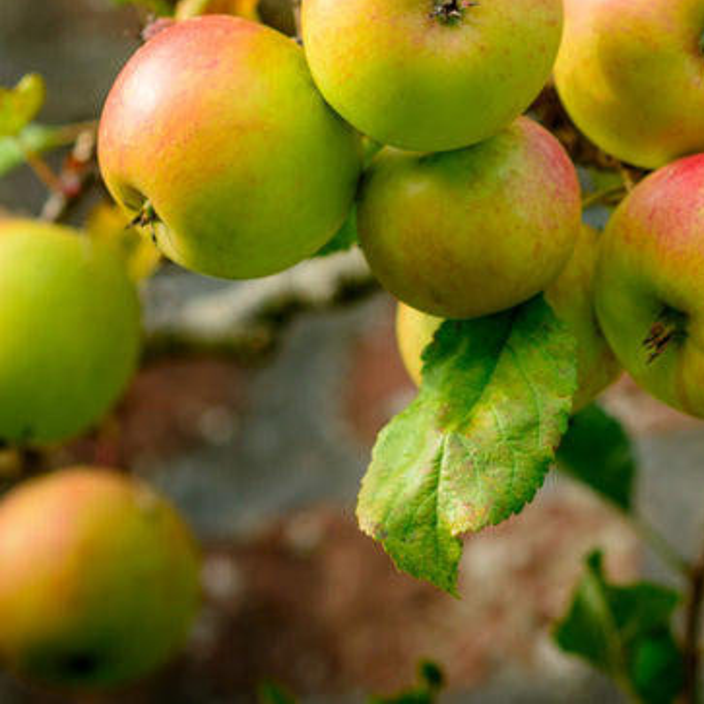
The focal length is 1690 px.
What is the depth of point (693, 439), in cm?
79.0
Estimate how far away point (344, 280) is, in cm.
63.7
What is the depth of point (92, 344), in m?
0.622
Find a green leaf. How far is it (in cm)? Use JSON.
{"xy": [470, 437], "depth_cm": 39.5}
